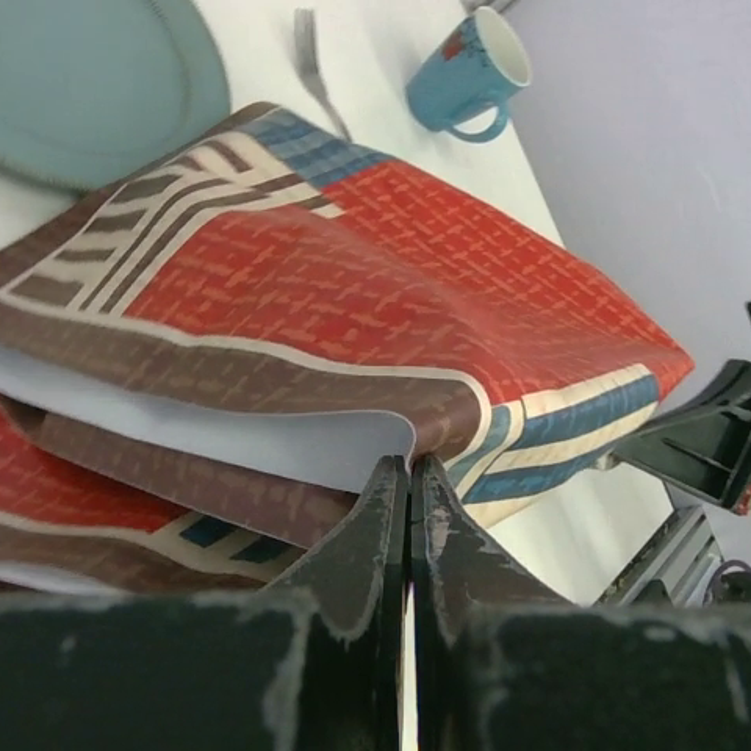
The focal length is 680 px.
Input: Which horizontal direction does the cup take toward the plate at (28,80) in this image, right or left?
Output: left
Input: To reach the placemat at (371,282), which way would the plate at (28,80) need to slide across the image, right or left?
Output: right
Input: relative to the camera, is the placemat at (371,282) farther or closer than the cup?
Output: closer
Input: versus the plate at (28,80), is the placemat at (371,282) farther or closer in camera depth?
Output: closer
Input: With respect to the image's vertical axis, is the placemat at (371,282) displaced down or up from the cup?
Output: down
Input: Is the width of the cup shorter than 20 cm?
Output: yes
